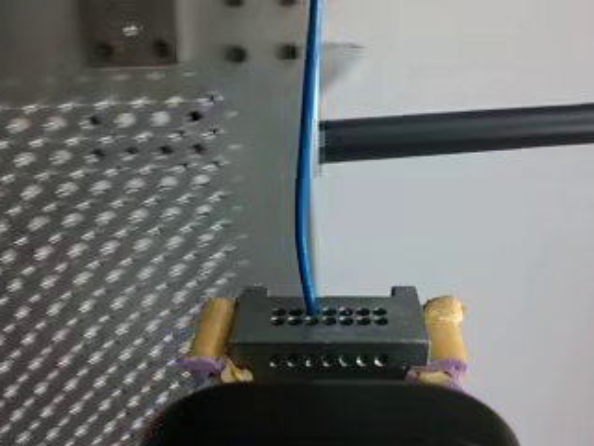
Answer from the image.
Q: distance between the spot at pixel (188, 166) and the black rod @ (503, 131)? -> 22.3 centimetres
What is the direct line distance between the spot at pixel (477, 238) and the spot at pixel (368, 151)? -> 11.5 centimetres
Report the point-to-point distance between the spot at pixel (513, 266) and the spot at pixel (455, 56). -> 17.1 centimetres
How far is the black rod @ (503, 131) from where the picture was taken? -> 39.8 centimetres
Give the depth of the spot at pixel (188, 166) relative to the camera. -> 35.6 centimetres
